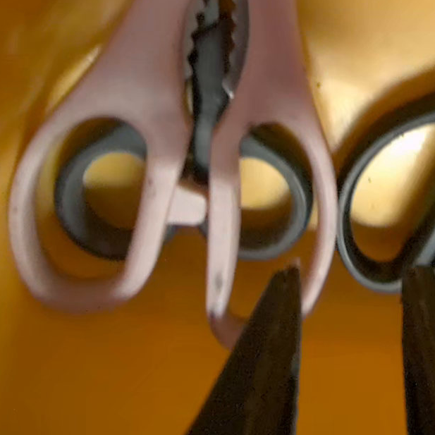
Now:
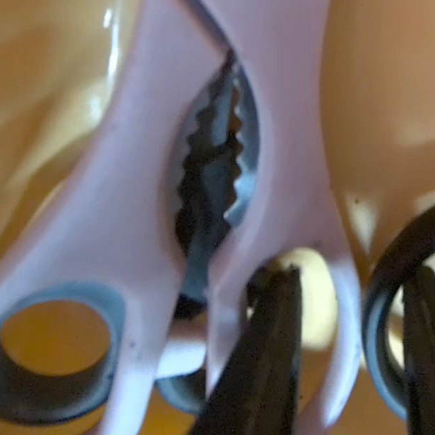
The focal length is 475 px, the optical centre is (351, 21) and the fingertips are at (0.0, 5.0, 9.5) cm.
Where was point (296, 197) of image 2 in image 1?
[278, 70]
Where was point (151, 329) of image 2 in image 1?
[167, 169]
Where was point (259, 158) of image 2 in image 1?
[249, 36]
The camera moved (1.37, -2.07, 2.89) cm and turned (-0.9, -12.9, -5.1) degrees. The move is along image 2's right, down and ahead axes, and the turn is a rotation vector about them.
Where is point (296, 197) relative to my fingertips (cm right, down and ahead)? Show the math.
Same point in image 1: (278, 70)
Lens distortion: small
Corrected for the turn = (278, 70) rotated by (0.9, 12.9, 5.1) degrees = (382, 60)
Parallax in y = 60 - 197 = -137 px
Pixels from centre = 60 - 21 = 39 px
Depth = (focal length * move down - pixels from centre * move ahead) / parallax = (475 * (-2.07) - 39 * 2.89) / (-137) = (-983.25 - 112.71) / (-137) = -1095.96 / (-137) = 8.0 cm
Right of the camera ≈ -0.9 cm
Down from the camera ≈ 2.8 cm
From the fingertips = (right, down, depth) - fingertips = (-0.9, 2.8, 8.0) - (0.0, 5.0, 9.5) = (-0.9, -2.2, -1.5) cm
Is that point where the fingertips would close? no
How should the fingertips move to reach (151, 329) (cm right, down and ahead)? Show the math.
Same point in image 1: (167, 169)
Lens distortion: small
Corrected for the turn = (167, 169) rotated by (0.9, 12.9, 5.1) degrees = (271, 141)
Parallax in y = 141 - 329 = -188 px
Pixels from centre = 141 - 21 = 120 px
Depth = (focal length * move down - pixels from centre * move ahead) / parallax = (475 * (-2.07) - 120 * 2.89) / (-188) = (-983.25 - 346.8) / (-188) = -1330.05 / (-188) = 7.1 cm
Right of the camera ≈ -3.0 cm
Down from the camera ≈ 4.3 cm
From the fingertips = (right, down, depth) - fingertips = (-3.0, 4.3, 7.1) - (0.0, 5.0, 9.5) = (-3.0, -0.7, -2.4) cm
Is that point where the fingertips would close? maybe
